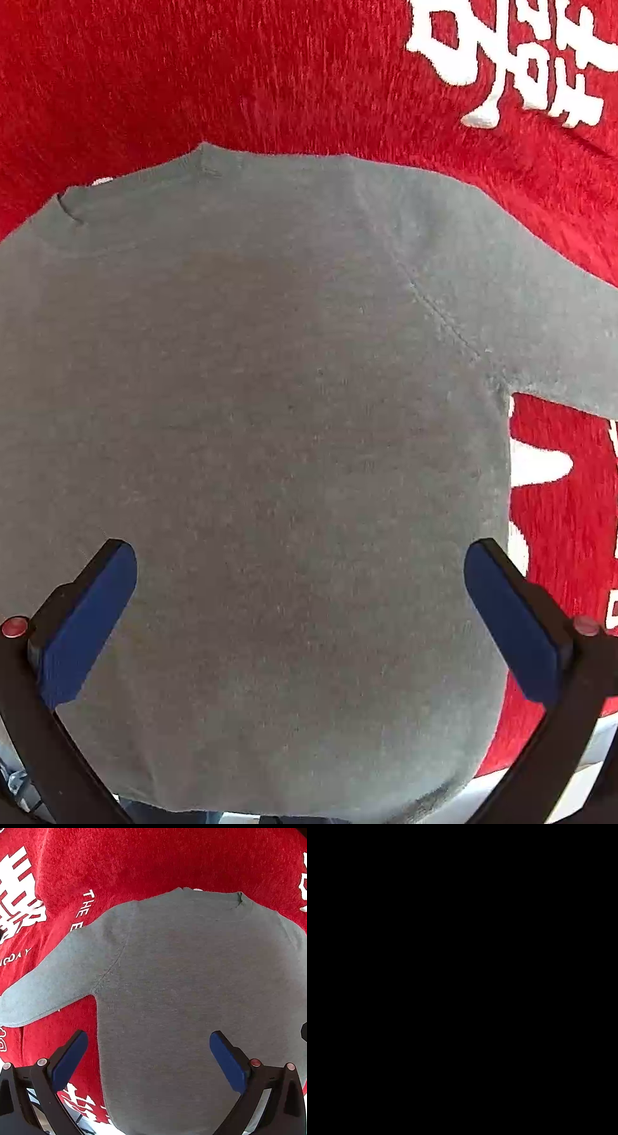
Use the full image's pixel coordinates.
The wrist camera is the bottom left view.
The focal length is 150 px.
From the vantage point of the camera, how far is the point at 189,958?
20.6cm

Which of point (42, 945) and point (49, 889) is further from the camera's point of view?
point (42, 945)

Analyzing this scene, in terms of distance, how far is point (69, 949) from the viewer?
9.29 inches

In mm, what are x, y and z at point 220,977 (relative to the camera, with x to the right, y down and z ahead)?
(96, -7, 193)

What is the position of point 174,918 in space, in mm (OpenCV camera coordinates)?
(37, -108, 232)

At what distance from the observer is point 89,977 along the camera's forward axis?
21.1 centimetres

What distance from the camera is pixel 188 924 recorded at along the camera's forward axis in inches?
8.90

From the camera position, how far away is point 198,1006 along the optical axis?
0.184 metres

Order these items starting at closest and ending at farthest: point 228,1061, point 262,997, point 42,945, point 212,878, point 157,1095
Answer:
point 228,1061
point 157,1095
point 262,997
point 212,878
point 42,945

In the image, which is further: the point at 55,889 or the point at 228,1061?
the point at 55,889

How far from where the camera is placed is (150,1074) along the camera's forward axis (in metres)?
0.163

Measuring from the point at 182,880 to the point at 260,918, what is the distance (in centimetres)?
17.9

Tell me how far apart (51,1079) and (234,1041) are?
7.91 inches

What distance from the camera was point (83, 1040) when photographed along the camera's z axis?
95 mm

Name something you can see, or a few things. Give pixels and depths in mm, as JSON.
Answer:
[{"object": "grey sweater", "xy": [194, 993], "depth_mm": 190}, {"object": "red cloth", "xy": [147, 863], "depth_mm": 208}]

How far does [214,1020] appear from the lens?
175 mm

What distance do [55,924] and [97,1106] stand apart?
437 millimetres

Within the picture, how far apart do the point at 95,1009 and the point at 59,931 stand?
0.231m
